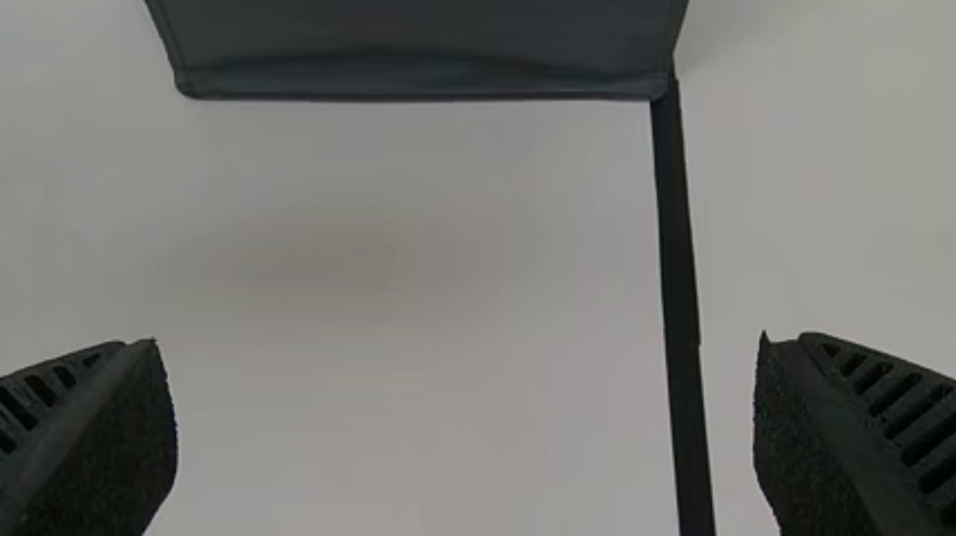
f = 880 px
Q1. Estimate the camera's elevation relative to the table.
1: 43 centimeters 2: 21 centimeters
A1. 1

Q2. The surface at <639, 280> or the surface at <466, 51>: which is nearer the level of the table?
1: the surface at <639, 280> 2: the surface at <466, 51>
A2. 1

